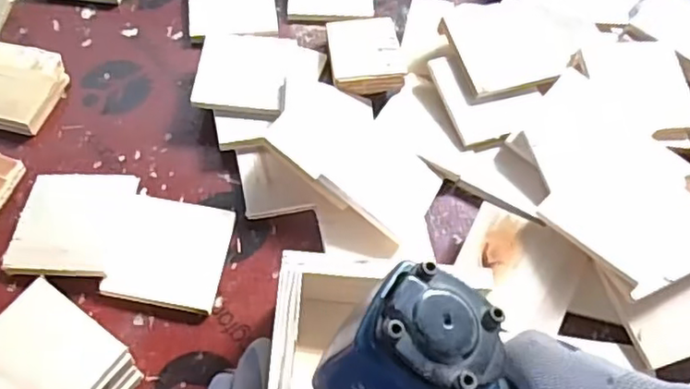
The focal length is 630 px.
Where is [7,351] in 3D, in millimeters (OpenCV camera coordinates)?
(-235, 109, 421)

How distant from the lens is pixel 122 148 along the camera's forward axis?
56.7cm

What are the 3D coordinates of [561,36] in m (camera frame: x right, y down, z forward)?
(0.203, -0.150, 0.626)

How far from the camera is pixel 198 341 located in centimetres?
48.4

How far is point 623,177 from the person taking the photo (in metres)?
0.55

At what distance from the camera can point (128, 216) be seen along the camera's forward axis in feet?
1.73

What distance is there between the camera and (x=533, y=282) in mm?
516

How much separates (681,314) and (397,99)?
0.29 m

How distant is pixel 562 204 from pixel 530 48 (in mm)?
164

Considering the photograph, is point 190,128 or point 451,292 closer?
point 451,292

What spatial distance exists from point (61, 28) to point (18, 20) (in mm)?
47

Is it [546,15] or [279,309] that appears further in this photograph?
[546,15]

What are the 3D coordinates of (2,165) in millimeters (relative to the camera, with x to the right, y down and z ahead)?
(-300, -25, 528)

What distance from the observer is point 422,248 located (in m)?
0.54

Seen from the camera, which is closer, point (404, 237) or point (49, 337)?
point (49, 337)

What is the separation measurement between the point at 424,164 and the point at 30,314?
34.1cm

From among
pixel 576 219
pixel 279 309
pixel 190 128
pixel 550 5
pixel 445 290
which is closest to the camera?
pixel 445 290

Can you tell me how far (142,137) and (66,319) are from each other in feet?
0.66

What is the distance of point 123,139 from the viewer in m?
0.57

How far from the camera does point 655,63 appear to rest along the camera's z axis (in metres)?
0.61

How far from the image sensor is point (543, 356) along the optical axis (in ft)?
1.01

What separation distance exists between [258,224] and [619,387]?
32.3cm

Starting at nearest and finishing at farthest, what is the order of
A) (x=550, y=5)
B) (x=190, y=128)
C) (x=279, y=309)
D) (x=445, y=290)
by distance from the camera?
(x=445, y=290) → (x=279, y=309) → (x=190, y=128) → (x=550, y=5)
